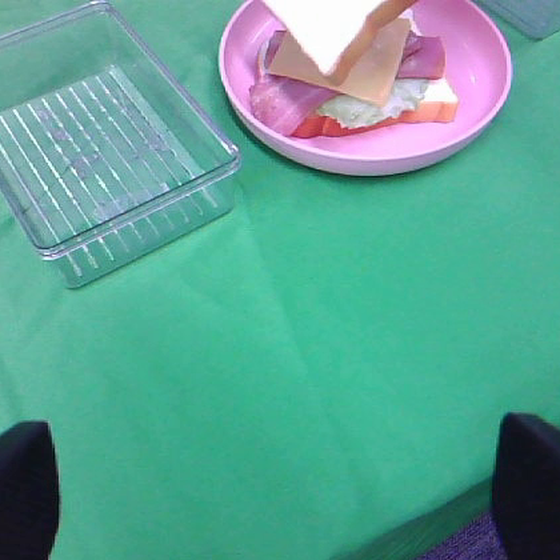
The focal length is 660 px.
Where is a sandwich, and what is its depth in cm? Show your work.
Pixel: (304, 96)
Edge pixels: (258, 71), (443, 73)
Size in pixels = sqrt((443 - 258)**2 + (73 - 71)**2) = 185 px
True size ~ 13.2 cm
Depth = focal length * true size / size in pixels = 660 * 13.2 / 185 = 47.1 cm
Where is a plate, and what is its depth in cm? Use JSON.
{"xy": [479, 72], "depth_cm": 49.3}
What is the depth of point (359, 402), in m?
0.371
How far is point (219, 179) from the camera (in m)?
0.402
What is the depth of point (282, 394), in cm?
37.4
